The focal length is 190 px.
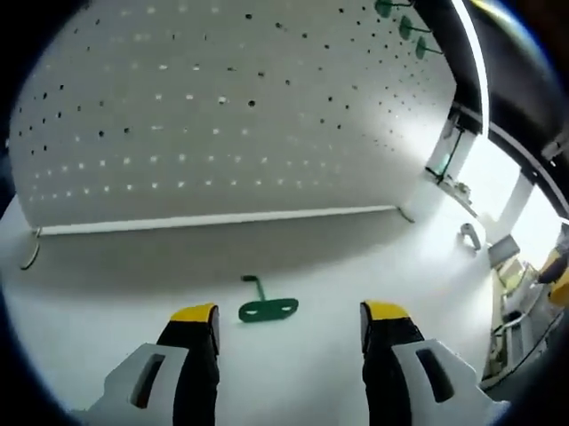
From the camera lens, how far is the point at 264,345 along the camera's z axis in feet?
0.360

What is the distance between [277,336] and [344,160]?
0.208 metres

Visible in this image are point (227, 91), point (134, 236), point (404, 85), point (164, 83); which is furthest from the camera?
point (404, 85)

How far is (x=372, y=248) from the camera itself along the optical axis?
0.242m

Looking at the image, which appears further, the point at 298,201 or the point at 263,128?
the point at 298,201

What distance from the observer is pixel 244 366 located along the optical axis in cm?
9.3

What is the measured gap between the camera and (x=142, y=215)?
0.147 meters

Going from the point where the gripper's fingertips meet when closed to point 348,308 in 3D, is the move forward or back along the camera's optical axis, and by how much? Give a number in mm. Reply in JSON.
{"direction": "forward", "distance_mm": 30}

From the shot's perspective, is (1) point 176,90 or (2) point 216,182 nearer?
(1) point 176,90

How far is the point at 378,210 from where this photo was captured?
356 millimetres

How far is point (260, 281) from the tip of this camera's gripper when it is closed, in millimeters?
37

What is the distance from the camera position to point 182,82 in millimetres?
97

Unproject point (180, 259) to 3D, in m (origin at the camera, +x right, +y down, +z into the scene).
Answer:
(-0.094, 0.038, 0.144)

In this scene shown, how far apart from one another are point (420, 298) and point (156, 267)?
29.7 centimetres

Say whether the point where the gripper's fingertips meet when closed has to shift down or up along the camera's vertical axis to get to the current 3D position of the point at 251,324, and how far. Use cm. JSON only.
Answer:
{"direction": "down", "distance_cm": 2.9}

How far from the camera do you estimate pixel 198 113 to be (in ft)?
0.392

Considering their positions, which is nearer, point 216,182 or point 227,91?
point 227,91

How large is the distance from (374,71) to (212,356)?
11.27 inches

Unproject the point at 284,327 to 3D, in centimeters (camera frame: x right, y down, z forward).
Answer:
(-0.2, 8.4, 12.6)

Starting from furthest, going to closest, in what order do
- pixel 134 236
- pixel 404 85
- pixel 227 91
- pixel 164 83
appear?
pixel 404 85 > pixel 134 236 > pixel 227 91 > pixel 164 83

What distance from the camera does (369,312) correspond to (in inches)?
3.27

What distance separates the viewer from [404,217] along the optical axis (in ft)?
1.241

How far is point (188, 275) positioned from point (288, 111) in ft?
0.549

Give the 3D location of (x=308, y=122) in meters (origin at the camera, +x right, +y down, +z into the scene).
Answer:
(0.021, -0.093, 0.169)

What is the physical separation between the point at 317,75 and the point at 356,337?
0.775 feet

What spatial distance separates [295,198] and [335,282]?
0.110 metres

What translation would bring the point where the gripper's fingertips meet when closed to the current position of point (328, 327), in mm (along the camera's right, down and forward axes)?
(36, 41, 10)
